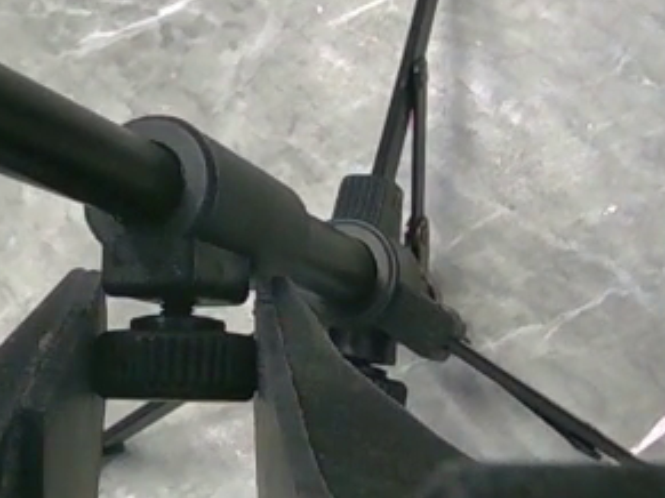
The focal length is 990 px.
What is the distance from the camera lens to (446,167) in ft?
0.909

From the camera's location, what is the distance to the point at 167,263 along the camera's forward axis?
4.82 inches

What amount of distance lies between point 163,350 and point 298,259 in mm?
35

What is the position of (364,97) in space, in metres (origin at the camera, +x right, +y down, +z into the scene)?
(0.009, -0.044, 0.287)

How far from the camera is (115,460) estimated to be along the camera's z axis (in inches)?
11.52

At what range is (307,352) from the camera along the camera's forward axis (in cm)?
11.0

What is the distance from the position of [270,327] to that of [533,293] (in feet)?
0.515

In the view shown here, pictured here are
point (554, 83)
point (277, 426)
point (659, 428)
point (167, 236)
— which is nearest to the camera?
point (277, 426)

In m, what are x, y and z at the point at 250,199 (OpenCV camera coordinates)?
(-0.011, -0.007, 0.132)

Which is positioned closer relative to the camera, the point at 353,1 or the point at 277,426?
the point at 277,426

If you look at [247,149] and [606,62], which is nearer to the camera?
[606,62]

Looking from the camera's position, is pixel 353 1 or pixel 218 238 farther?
pixel 353 1

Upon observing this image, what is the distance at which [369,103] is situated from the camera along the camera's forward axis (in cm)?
28.6

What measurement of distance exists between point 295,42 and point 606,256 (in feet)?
0.355

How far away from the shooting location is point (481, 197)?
0.895 ft

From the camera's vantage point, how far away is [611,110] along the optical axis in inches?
10.49

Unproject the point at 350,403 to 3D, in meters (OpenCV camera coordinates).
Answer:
(0.001, 0.014, 0.095)

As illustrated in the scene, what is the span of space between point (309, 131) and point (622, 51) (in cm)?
8.8

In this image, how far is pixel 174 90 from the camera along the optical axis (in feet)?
1.005

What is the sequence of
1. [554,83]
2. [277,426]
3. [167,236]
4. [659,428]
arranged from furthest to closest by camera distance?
[554,83]
[659,428]
[167,236]
[277,426]

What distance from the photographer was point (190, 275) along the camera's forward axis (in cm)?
12.3

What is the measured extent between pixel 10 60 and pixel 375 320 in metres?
0.191

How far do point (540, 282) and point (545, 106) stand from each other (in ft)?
0.155
